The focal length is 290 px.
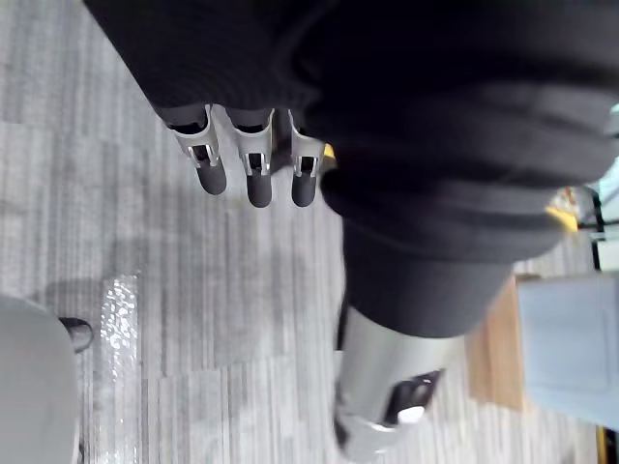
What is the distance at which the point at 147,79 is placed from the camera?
0.08 meters

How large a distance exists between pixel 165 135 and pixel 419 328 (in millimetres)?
652

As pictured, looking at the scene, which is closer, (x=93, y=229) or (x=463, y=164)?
(x=463, y=164)

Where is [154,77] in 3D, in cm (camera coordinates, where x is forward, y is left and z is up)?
(7.7, 4.2, 4.3)

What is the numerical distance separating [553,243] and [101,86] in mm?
720

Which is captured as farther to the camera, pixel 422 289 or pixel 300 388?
pixel 300 388

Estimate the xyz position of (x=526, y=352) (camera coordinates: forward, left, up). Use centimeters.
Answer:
(117.3, -84.8, -43.9)

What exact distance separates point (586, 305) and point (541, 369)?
1.007 feet

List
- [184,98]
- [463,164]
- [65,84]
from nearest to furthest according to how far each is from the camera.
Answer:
[463,164] < [184,98] < [65,84]

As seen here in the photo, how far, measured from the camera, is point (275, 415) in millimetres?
664

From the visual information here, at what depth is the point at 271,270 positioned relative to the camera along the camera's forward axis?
2.238 feet

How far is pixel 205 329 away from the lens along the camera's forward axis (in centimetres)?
59.4

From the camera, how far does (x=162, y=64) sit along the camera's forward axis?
70 mm

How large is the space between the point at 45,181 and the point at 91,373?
335 millimetres

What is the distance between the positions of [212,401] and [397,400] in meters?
0.62

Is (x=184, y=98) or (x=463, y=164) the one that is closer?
(x=463, y=164)

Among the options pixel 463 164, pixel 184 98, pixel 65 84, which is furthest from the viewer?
pixel 65 84

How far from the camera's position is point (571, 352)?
104.9 cm

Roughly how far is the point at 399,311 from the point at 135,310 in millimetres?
589

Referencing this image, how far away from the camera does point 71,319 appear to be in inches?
18.93

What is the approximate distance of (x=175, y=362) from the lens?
564 mm

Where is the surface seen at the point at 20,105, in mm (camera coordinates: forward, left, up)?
(481, 492, 230)

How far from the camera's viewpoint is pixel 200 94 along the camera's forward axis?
8.0 centimetres
